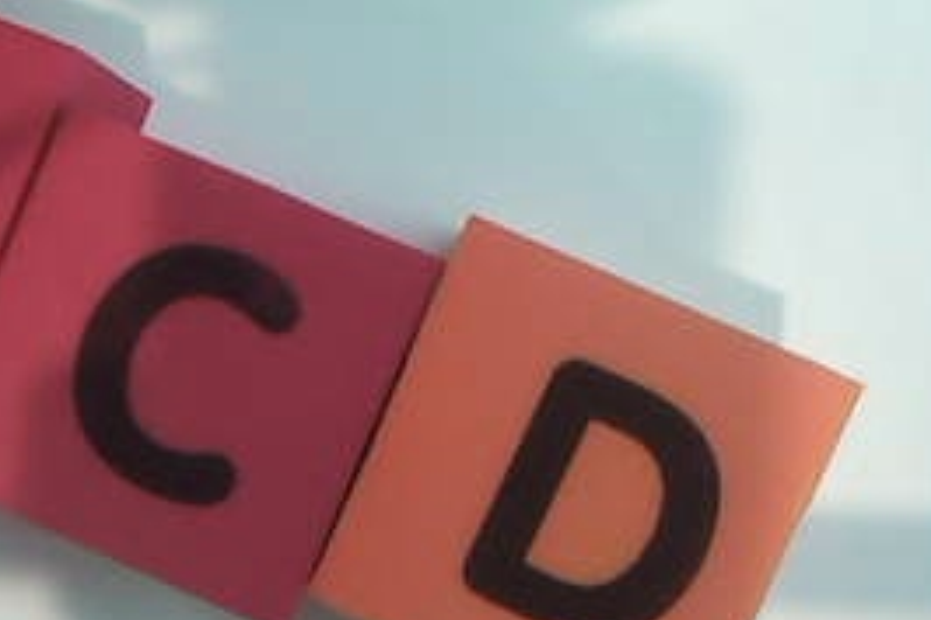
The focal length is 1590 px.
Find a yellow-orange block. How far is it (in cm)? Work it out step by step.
Pixel: (596, 460)
Edge pixels: (391, 406), (770, 579)
Size in the image = √((770 - 391)² + (579 - 406)²) = 417 px
True size ≈ 4.9 cm
Distance from the camera = focal length · true size / size in the image = 1590 · 4.9 / 417 = 18.7 cm
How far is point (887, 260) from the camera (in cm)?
23.4
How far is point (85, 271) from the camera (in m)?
0.20
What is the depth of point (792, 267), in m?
0.23
